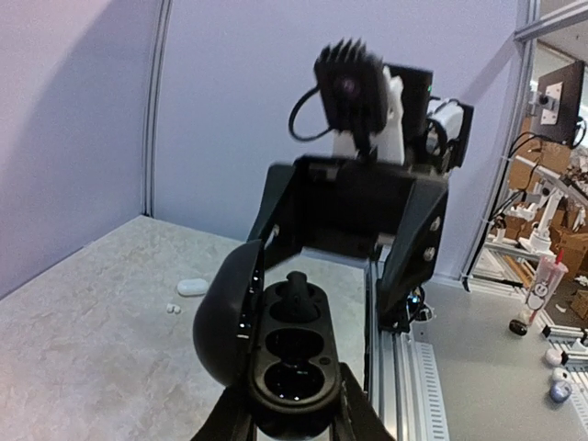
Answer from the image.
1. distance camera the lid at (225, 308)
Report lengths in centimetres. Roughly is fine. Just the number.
7
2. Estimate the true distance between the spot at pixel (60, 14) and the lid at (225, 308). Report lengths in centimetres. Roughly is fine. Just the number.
74
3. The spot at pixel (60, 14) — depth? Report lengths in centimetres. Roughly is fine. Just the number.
43
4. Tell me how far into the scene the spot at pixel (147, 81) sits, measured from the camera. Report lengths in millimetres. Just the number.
815
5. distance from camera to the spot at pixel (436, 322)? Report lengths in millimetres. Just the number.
631
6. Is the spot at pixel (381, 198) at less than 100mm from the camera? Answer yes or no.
No
